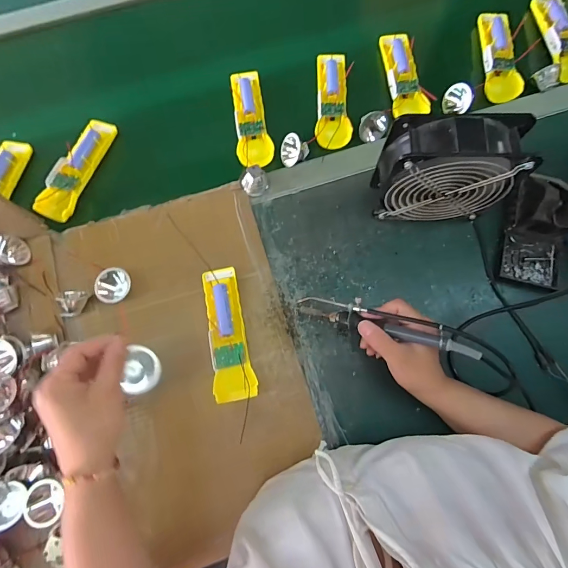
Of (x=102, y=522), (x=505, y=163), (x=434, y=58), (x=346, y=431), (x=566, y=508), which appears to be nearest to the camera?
(x=566, y=508)

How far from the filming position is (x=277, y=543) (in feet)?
0.901

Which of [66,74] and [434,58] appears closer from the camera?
[66,74]

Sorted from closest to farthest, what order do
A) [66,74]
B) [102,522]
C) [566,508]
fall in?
[566,508] → [102,522] → [66,74]

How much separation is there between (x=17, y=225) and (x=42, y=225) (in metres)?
0.028

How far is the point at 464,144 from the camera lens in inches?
13.95

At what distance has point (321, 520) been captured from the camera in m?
0.272

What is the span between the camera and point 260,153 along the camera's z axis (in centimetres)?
51.3

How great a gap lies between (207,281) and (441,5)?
2.569ft

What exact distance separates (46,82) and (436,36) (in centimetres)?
80.5

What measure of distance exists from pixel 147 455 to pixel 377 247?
38.0 cm

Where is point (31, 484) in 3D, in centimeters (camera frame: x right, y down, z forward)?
(-25.9, 20.6, 37.1)

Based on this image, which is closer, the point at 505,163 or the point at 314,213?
the point at 505,163

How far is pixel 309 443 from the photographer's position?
412mm

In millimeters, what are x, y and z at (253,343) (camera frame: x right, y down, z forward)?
(-38, 74, 446)

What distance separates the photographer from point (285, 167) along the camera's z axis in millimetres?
505

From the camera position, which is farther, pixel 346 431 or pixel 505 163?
pixel 346 431

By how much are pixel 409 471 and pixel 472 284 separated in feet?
0.885

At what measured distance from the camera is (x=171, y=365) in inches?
17.93

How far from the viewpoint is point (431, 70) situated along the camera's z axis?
83.2 centimetres

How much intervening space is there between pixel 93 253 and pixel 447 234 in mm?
475

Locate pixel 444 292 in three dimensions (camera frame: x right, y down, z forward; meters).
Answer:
(0.208, 0.010, 0.462)

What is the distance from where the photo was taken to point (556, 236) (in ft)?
1.480
